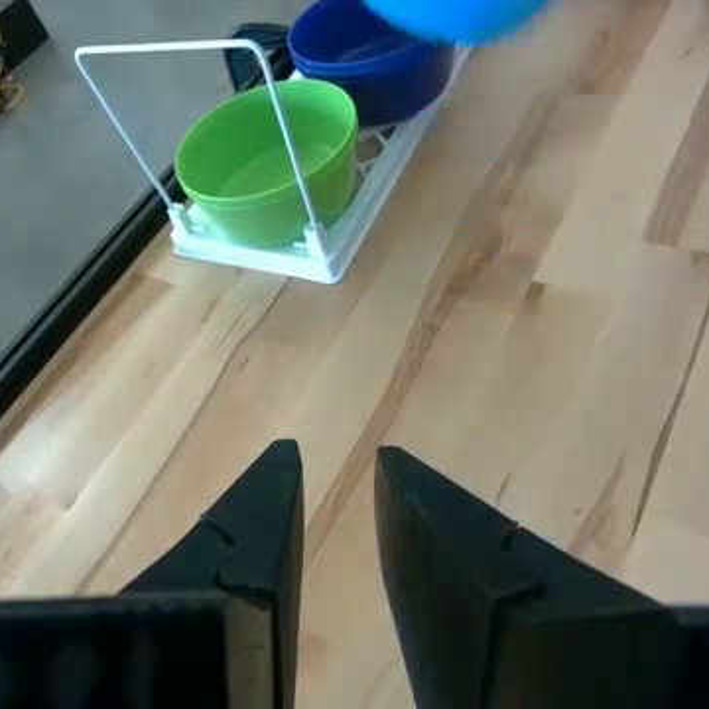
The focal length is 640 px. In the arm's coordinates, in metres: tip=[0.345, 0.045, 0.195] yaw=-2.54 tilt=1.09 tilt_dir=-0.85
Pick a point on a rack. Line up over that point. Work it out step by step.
Rack: pixel (316, 257)
Spot straight below the gripper: below the picture
Offset right in the picture ≈ -0.027 m
Offset up in the picture ≈ 0.252 m
Picture right, in the arm's axes = (cos(yaw), sin(yaw)) = (cos(-2.54), sin(-2.54)) = (-0.824, -0.566)
Picture up, in the arm's axes = (-sin(yaw), cos(yaw)) = (0.566, -0.824)
Move = offset right × picture right + offset up × picture up = -0.027 × (-0.824, -0.566) + 0.252 × (0.566, -0.824) = (0.165, -0.192) m
Goal = tip + move = (0.345, 0.045) + (0.165, -0.192) = (0.510, -0.147) m
Length of the move = √(0.165² + (-0.192)²) = 0.253 m
Lined up already (within 0.02 m)? 0.253 ≥ 0.02, so no
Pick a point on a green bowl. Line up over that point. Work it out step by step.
Green bowl: pixel (233, 168)
Spot straight below the gripper: below the picture
Offset right in the picture ≈ -0.083 m
Offset up in the picture ≈ 0.353 m
Picture right, in the arm's axes = (cos(yaw), sin(yaw)) = (cos(-2.54), sin(-2.54)) = (-0.824, -0.566)
Picture up, in the arm's axes = (-sin(yaw), cos(yaw)) = (0.566, -0.824)
Move = offset right × picture right + offset up × picture up = -0.083 × (-0.824, -0.566) + 0.353 × (0.566, -0.824) = (0.268, -0.244) m
Goal = tip + move = (0.345, 0.045) + (0.268, -0.244) = (0.613, -0.199) m
Length of the move = √(0.268² + (-0.244)²) = 0.362 m
Lined up already (within 0.02 m)? 0.362 ≥ 0.02, so no
